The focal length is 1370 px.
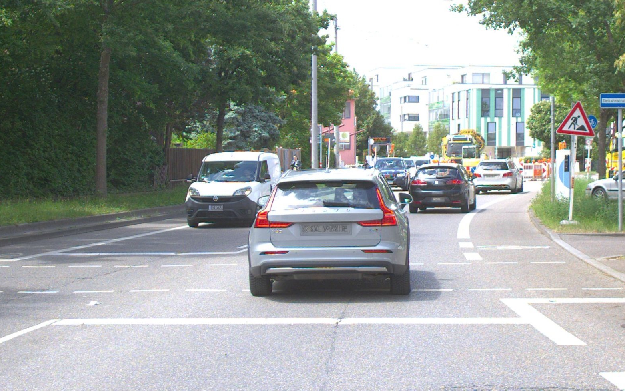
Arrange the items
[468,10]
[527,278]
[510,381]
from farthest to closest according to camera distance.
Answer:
[468,10], [527,278], [510,381]

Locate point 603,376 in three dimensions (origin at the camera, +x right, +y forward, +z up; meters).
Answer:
(2.08, 9.80, -1.29)

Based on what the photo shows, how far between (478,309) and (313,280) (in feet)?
6.13

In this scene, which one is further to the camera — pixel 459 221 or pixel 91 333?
pixel 459 221

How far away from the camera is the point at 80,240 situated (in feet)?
90.5

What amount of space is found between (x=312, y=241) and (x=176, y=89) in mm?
36039

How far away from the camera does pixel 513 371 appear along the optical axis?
1009 cm

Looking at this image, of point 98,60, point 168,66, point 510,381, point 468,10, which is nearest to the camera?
point 510,381

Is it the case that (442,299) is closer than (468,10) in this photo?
Yes

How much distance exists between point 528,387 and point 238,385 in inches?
77.6

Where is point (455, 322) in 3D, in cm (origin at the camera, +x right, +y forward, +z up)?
(138, 1317, -121)

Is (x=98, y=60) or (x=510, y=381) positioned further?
(x=98, y=60)

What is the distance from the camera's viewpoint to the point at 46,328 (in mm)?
13128

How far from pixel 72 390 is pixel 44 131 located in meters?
33.7

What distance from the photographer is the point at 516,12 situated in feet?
94.2

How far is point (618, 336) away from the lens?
1216 centimetres

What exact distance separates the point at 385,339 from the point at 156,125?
41.5 m

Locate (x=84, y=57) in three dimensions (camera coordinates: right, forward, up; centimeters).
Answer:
(-744, 4463, 447)

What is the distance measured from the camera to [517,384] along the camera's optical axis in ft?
31.1

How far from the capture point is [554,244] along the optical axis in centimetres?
2486

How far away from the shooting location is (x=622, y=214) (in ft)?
93.9

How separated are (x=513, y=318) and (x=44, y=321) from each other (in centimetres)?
466

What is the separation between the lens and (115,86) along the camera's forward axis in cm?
3842
